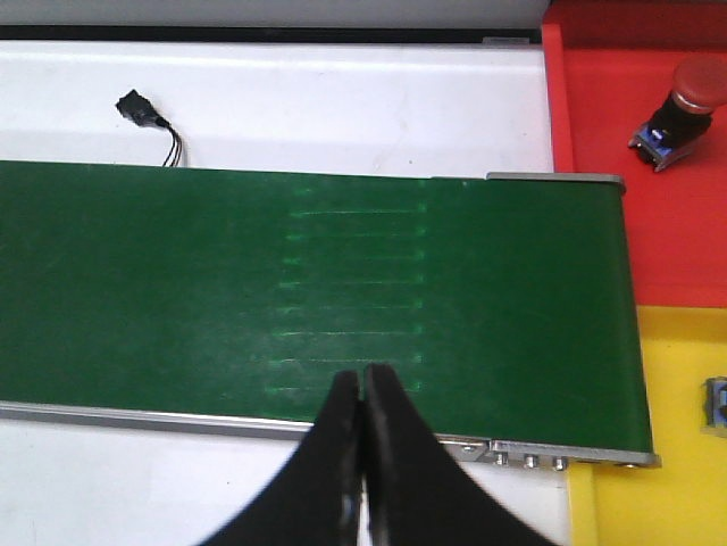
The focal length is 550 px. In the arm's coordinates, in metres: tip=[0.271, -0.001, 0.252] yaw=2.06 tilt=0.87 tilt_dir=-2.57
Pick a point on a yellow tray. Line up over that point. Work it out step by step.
Yellow tray: at (673, 505)
Going straight down, the gripper lands at: (409, 500)
Offset right in the picture ≈ 0.141 m
Offset up in the picture ≈ -0.001 m
Picture right, in the arm's axes = (cos(yaw), sin(yaw)) = (cos(2.06), sin(2.06)) = (-0.470, 0.883)
Picture up, in the arm's axes = (-sin(yaw), cos(yaw)) = (-0.883, -0.470)
Move = offset right * picture right + offset up * picture up = 0.141 * (-0.470, 0.883) + (-0.001) * (-0.883, -0.470) = (-0.065, 0.125) m
Goal = tip + move = (0.271, -0.001) + (-0.065, 0.125) = (0.206, 0.124) m
Length of the move = sqrt((-0.065)^2 + 0.125^2) = 0.141 m
Already lined up (within 0.02 m)? 0.141 >= 0.02, so no
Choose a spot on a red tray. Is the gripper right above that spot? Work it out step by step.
Red tray: at (615, 54)
Going straight down, the gripper lands at: (409, 500)
Offset right in the picture ≈ 0.181 m
Offset up in the picture ≈ 0.323 m
Picture right, in the arm's axes = (cos(yaw), sin(yaw)) = (cos(2.06), sin(2.06)) = (-0.470, 0.883)
Picture up, in the arm's axes = (-sin(yaw), cos(yaw)) = (-0.883, -0.470)
Move = offset right * picture right + offset up * picture up = 0.181 * (-0.470, 0.883) + 0.323 * (-0.883, -0.470) = (-0.370, 0.008) m
Goal = tip + move = (0.271, -0.001) + (-0.370, 0.008) = (-0.099, 0.007) m
Length of the move = sqrt((-0.370)^2 + 0.008^2) = 0.370 m
Lined up (within 0.02 m)? 0.370 >= 0.02, so no
